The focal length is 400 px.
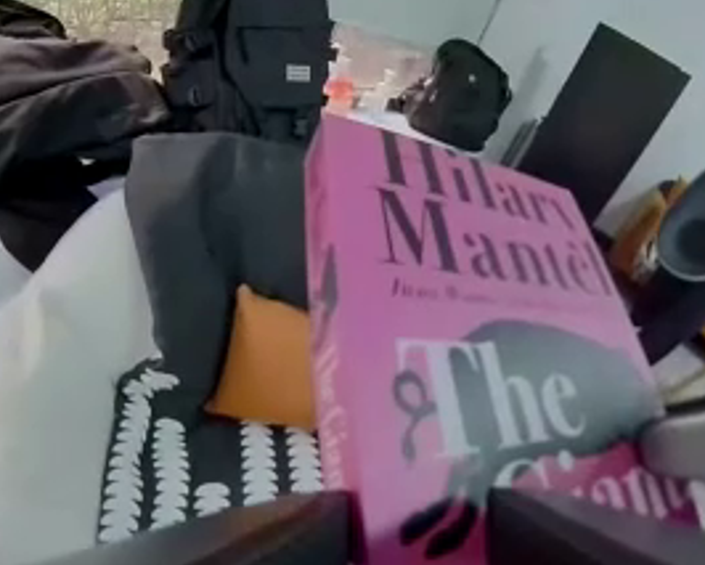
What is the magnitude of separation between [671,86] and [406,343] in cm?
168.2

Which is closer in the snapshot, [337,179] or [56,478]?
[337,179]

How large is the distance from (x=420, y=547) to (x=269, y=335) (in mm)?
461

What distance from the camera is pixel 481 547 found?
0.097 m

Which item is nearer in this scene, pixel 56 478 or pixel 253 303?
pixel 56 478

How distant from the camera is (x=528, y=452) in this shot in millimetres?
111

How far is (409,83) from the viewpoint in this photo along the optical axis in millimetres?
1364

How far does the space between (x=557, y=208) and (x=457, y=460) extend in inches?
4.91

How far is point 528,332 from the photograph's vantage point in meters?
0.129

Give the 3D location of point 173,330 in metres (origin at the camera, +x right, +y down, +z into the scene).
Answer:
(-0.228, 0.059, 0.494)

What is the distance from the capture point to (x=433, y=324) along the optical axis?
0.121 m

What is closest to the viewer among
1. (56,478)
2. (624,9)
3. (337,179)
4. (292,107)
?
(337,179)

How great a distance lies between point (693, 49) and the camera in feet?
5.243

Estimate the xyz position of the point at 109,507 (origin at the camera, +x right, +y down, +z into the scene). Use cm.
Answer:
(-28.6, 25.4, 39.8)

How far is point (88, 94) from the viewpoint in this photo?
0.514 m

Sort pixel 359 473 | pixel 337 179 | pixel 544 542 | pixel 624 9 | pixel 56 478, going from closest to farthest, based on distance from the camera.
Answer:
1. pixel 544 542
2. pixel 359 473
3. pixel 337 179
4. pixel 56 478
5. pixel 624 9

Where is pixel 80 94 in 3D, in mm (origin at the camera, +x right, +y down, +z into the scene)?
(-395, -267, 503)

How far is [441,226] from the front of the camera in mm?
138

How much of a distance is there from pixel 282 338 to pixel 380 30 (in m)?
1.063

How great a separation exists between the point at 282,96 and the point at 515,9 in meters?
1.233

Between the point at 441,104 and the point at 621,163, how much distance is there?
74.8cm

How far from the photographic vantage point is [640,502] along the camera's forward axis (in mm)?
116

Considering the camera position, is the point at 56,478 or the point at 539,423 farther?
the point at 56,478
